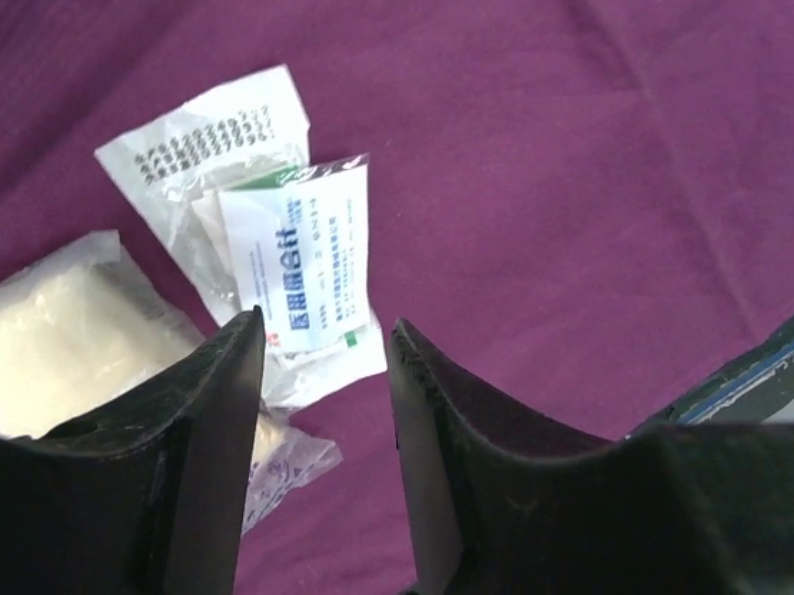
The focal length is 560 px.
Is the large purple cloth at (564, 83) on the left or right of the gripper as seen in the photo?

Right.

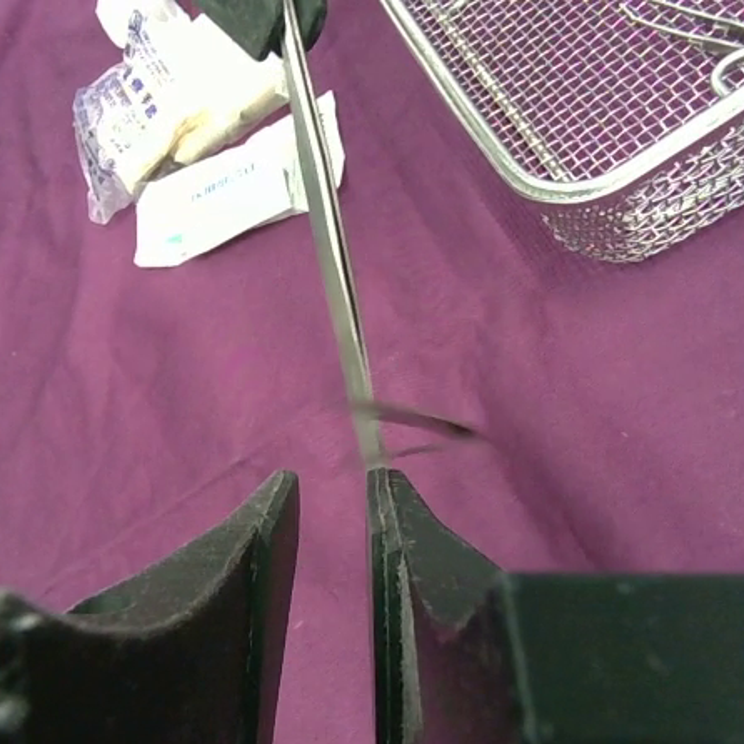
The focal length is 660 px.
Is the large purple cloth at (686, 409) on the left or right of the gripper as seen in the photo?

Right.

